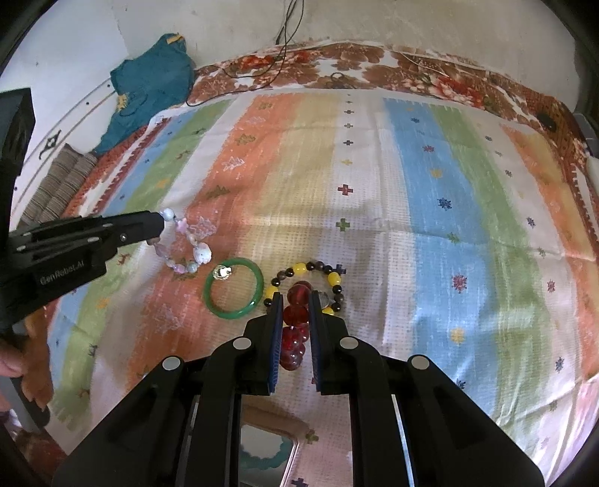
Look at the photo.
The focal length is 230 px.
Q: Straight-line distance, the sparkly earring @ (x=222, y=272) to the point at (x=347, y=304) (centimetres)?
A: 14.8 centimetres
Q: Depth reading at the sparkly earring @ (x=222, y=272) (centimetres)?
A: 26.3 centimetres
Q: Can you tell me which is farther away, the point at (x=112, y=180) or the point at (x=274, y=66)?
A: The point at (x=274, y=66)
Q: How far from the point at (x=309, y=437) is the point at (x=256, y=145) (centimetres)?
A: 43.1 centimetres
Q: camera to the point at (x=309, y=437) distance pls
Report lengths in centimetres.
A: 15.8 centimetres
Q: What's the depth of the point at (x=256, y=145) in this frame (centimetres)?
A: 38.4 centimetres
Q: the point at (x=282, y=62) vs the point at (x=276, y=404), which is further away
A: The point at (x=282, y=62)
